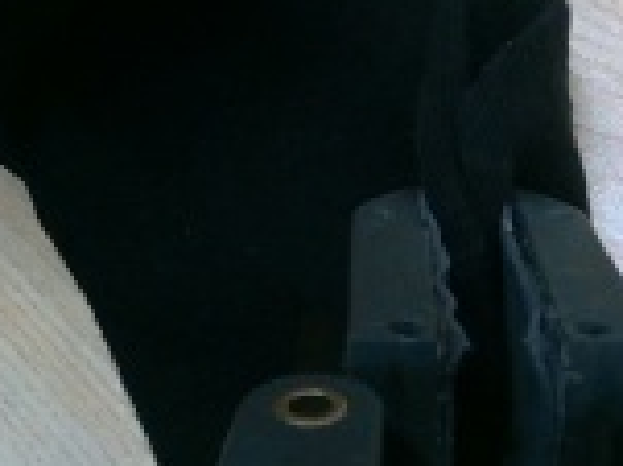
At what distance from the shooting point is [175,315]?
14.2cm

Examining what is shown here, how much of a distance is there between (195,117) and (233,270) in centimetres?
2.9

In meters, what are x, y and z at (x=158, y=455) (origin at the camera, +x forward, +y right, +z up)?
(0.138, -0.023, -0.033)

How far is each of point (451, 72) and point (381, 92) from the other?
3.5cm

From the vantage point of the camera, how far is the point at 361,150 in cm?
13.4

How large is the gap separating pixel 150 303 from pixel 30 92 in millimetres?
50

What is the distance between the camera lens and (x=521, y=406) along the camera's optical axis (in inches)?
3.45

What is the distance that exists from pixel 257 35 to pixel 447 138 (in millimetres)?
62

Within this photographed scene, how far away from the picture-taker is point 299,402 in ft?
0.23

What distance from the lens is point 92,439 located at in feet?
0.50

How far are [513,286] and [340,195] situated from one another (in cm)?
4.7

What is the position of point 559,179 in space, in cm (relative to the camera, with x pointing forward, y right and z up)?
(11.1, 3.1, 0.7)

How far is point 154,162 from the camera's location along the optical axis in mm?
154

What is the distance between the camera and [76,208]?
161mm

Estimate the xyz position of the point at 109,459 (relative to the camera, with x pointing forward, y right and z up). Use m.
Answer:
(0.148, -0.032, -0.036)

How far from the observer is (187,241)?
0.14m

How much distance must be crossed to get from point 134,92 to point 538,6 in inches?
2.93

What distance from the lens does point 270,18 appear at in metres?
0.15
